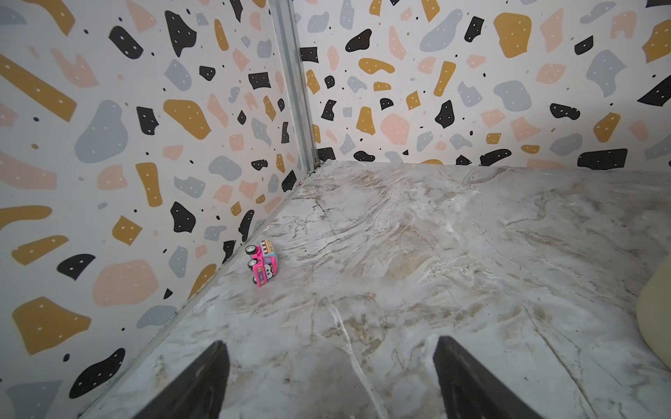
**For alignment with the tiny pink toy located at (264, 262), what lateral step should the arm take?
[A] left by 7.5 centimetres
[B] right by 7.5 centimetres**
A

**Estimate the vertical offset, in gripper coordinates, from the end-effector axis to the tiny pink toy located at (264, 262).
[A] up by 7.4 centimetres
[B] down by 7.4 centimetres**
B

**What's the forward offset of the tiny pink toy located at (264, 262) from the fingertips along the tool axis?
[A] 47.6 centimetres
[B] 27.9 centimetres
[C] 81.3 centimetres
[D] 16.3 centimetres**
D

